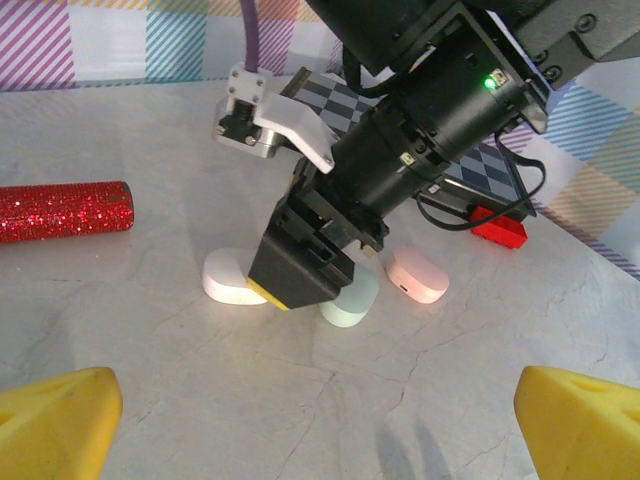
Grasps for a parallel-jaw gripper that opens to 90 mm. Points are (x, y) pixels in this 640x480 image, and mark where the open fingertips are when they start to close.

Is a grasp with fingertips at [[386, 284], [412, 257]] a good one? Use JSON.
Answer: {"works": true}

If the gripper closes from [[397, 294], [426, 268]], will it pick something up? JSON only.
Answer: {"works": true}

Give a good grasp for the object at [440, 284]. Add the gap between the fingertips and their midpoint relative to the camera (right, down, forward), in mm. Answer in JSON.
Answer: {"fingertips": [[376, 260], [444, 309]], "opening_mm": 76, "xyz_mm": [90, 41, 371]}

